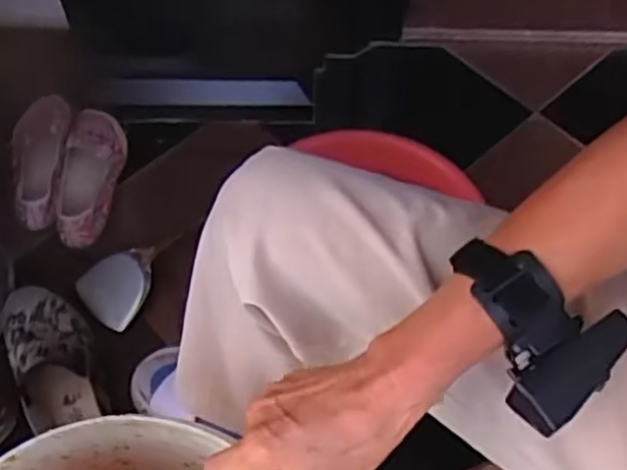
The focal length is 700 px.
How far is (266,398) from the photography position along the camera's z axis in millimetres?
391

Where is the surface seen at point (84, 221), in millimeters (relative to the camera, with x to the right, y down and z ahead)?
(-292, -18, 865)

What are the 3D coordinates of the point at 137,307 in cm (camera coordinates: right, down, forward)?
(-22.4, 9.3, 87.0)

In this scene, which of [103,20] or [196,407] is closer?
[196,407]

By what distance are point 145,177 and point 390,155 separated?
37.7 centimetres

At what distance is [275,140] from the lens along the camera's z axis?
1076 mm

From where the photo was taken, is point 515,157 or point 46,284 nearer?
point 46,284

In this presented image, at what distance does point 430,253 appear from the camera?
16.99 inches

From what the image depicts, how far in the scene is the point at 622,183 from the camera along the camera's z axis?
0.355 meters

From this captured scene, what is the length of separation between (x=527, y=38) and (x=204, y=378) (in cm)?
80.2

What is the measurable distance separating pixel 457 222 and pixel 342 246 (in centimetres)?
7.1

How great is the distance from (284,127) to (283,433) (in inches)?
29.34

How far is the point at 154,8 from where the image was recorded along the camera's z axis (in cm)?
96.0

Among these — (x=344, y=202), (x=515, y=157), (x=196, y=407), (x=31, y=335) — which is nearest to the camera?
(x=344, y=202)

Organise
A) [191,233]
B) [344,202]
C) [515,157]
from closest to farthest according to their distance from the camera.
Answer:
1. [344,202]
2. [191,233]
3. [515,157]

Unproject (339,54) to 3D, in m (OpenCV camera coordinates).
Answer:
(0.038, -0.285, 1.124)

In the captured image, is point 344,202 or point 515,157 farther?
point 515,157

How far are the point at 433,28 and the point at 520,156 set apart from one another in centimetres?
24.0

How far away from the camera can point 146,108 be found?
1010 millimetres

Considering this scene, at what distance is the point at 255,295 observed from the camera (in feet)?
1.445

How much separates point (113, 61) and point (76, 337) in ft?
1.335

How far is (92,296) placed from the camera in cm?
89.1

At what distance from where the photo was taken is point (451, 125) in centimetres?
108.1
